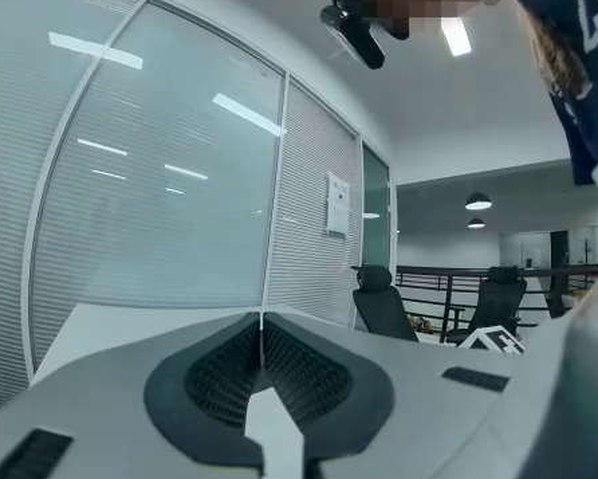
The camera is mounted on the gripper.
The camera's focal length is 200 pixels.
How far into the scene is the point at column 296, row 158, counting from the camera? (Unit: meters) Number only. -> 1.33
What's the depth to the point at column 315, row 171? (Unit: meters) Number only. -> 1.48
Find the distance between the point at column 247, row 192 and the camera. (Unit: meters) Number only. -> 1.04
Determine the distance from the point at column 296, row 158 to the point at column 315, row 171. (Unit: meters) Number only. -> 0.21
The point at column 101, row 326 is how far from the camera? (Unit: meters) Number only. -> 0.40
